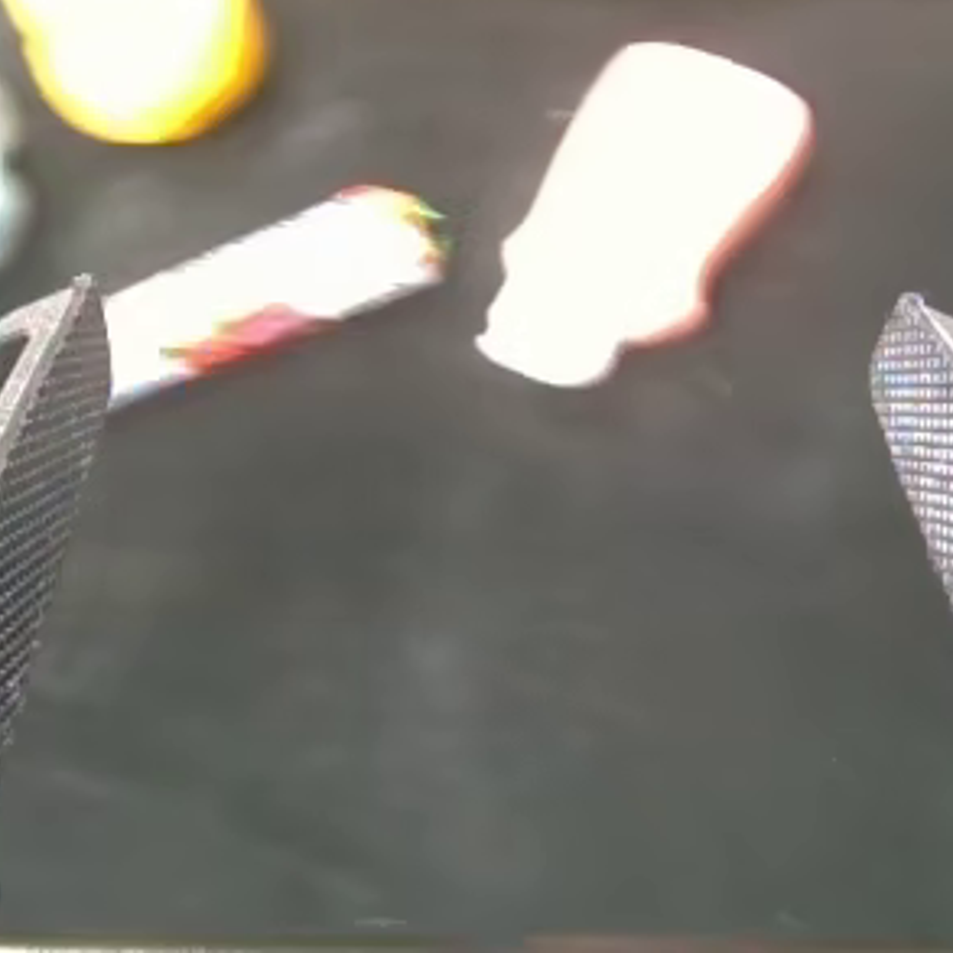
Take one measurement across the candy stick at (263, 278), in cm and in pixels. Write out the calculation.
True size ≈ 3.7 cm
Endpoints: (247, 237), (286, 337)
Size in pixels = √((286 − 247)² + (337 − 237)²) = 107 px
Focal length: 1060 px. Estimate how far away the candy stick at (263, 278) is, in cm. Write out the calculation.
Distance from the camera = focal length × true size / size in pixels = 1060 × 3.7 / 107 = 36.7 cm
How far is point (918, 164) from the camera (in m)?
0.322
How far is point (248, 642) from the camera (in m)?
0.296
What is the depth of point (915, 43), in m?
0.344
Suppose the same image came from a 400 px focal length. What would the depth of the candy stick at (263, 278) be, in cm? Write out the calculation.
Distance from the camera = focal length × true size / size in pixels = 400 × 3.7 / 107 = 13.8 cm
